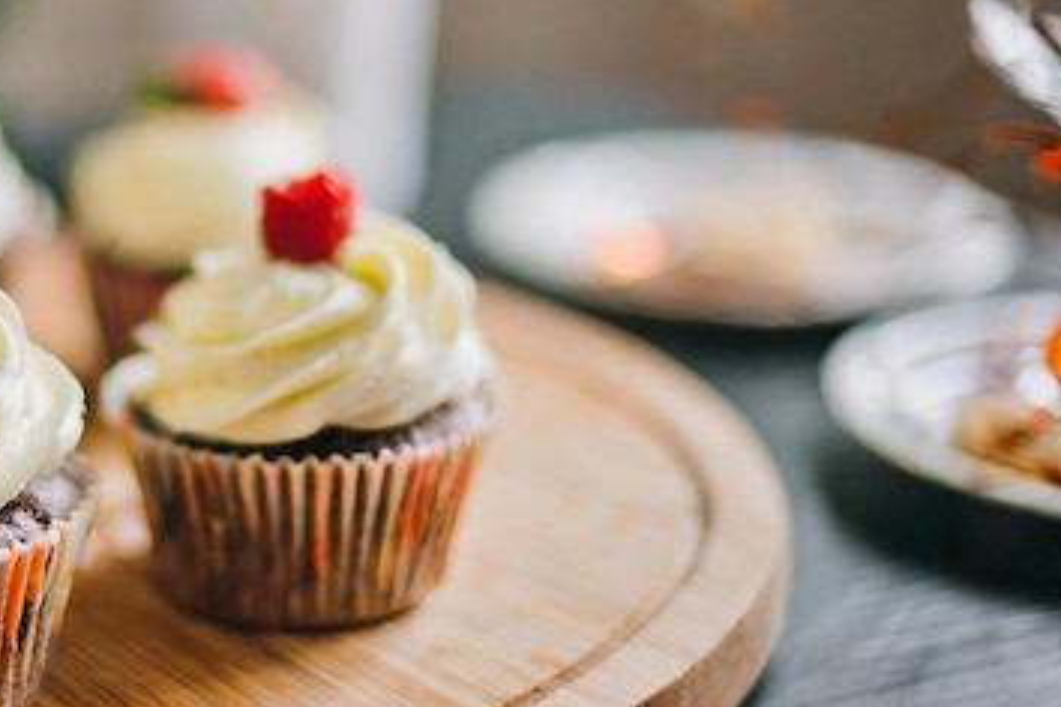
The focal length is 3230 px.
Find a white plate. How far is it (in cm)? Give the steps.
Position in the image: (741, 226)
Edges: (472, 214), (1017, 238)
Span in the image = sqrt((1017 - 472)^2 + (238 - 214)^2) = 546 px
Real span ≈ 13.7 cm
Depth = focal length * real span / span in the image = 3230 * 13.7 / 546 = 81.0 cm
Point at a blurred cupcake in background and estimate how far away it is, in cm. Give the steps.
Position in the image: (307, 417)
Edges: (259, 621), (349, 184)
Span in the image = sqrt((349 - 259)^2 + (621 - 184)^2) = 446 px
Real span ≈ 8.3 cm
Depth = focal length * real span / span in the image = 3230 * 8.3 / 446 = 60.1 cm
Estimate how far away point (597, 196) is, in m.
0.838
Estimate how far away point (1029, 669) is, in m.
0.583
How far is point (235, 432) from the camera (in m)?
0.595
